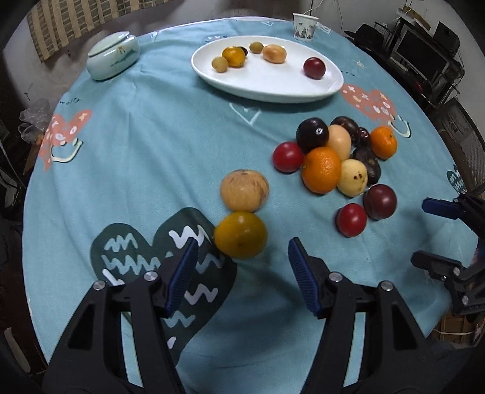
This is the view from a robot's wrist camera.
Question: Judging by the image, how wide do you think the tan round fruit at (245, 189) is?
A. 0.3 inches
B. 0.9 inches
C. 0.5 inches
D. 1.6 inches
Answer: D

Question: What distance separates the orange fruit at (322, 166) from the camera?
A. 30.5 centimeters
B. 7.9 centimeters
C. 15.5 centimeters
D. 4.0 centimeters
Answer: C

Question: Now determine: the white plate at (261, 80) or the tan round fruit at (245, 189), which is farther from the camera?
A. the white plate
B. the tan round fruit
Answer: A

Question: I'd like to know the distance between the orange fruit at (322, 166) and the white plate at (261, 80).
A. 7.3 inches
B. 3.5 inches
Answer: A

